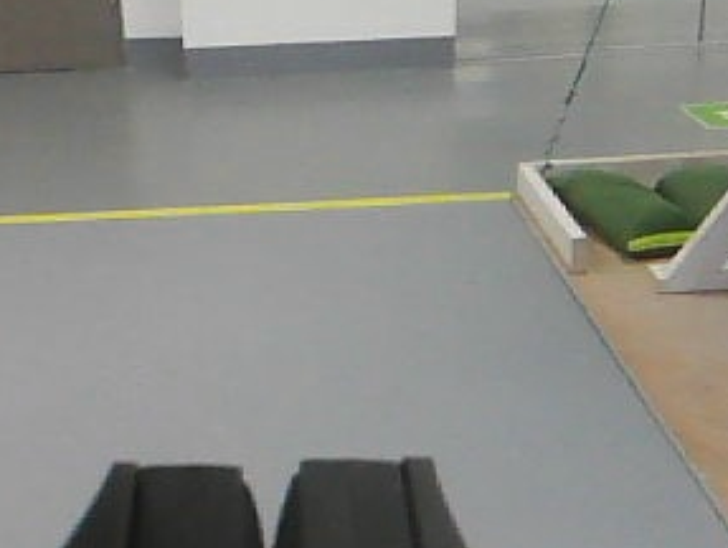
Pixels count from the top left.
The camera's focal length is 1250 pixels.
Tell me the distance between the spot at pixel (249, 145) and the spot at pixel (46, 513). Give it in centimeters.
It's about 189.9 centimeters.
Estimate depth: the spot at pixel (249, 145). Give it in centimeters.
About 358.2 centimeters.
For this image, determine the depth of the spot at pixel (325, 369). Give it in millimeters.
Close to 2253 millimeters.
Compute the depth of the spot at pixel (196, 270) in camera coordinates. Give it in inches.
Roughly 106.3 inches.
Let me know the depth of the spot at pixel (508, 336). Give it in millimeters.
Somewhere near 2367 millimeters.
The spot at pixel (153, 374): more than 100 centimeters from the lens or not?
Yes
